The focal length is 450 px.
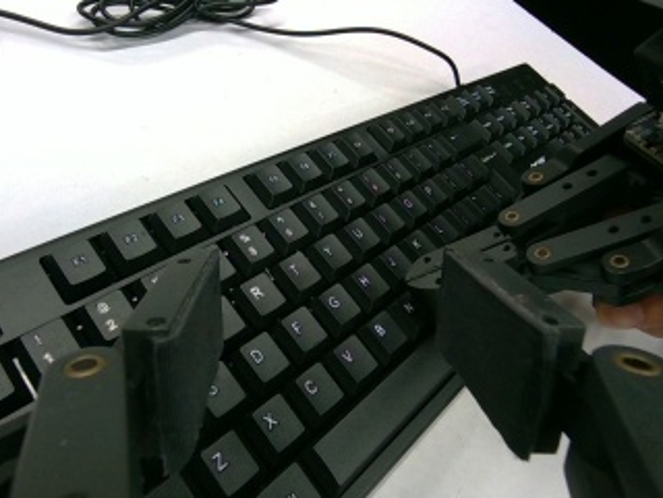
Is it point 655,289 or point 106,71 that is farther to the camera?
point 106,71

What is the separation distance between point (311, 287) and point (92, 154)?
0.373ft

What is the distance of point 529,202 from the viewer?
0.19 m

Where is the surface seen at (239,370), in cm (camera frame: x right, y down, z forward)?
(-3.0, 3.9, 14.3)

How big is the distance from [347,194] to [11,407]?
145mm

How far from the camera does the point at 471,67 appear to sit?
37.5 centimetres

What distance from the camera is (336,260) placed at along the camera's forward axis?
7.06 inches

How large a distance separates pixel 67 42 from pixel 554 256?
247 millimetres

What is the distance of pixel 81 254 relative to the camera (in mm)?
139

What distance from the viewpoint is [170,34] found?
0.26 metres

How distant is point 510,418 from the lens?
0.260 feet

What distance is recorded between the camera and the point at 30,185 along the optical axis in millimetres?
168

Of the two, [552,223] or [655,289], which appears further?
[552,223]

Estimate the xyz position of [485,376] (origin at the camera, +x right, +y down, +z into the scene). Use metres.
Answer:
(0.028, 0.024, 0.086)

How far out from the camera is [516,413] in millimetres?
77

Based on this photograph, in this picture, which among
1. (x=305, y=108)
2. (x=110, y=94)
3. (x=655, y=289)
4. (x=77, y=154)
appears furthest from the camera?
(x=305, y=108)

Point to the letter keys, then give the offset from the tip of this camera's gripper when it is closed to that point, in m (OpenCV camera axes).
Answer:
(330, 252), offset (-0.002, -0.005, 0.067)

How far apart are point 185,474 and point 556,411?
9.8 cm
